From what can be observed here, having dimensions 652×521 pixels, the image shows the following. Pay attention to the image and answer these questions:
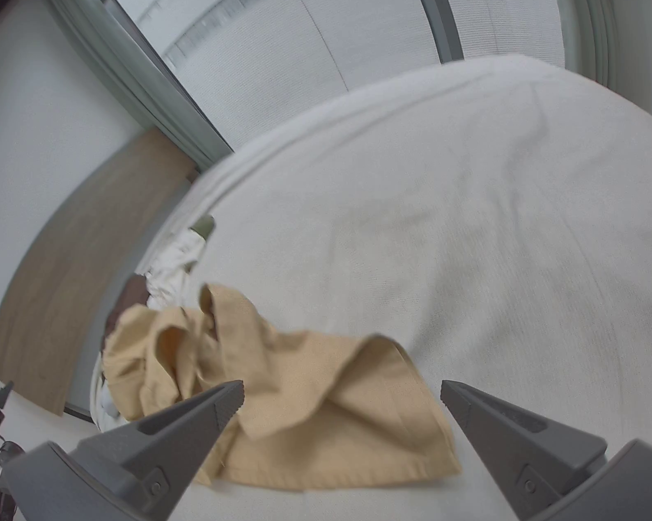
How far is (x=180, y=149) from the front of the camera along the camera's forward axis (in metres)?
1.144

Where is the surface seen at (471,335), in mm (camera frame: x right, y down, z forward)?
(106, 54, 128)

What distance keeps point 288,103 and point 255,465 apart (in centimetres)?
139.9

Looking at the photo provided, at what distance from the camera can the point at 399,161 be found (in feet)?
0.997

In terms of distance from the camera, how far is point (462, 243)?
175 millimetres

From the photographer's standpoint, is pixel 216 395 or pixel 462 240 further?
pixel 462 240

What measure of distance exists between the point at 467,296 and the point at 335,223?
0.188 metres

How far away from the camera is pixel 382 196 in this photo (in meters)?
0.272

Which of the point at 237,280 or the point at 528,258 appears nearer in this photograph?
the point at 528,258

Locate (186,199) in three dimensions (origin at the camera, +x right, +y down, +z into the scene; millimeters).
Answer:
(-757, -337, 1029)

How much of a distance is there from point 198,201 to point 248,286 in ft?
2.395

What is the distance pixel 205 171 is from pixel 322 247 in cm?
141.4

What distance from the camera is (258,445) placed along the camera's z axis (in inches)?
5.98

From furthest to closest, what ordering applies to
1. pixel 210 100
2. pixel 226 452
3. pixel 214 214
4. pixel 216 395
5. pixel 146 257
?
pixel 210 100 > pixel 146 257 > pixel 214 214 > pixel 226 452 > pixel 216 395

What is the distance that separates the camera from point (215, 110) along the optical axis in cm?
107.0

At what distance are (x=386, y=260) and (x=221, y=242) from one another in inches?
14.85

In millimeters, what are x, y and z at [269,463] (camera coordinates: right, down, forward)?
(-53, 175, 135)

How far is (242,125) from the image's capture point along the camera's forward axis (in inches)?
44.97

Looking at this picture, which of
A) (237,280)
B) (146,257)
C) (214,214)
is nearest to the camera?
(237,280)

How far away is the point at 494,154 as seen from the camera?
0.222 meters

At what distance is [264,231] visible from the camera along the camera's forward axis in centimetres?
37.1

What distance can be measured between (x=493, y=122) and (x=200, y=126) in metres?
1.394

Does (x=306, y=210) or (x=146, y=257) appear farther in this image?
(x=146, y=257)
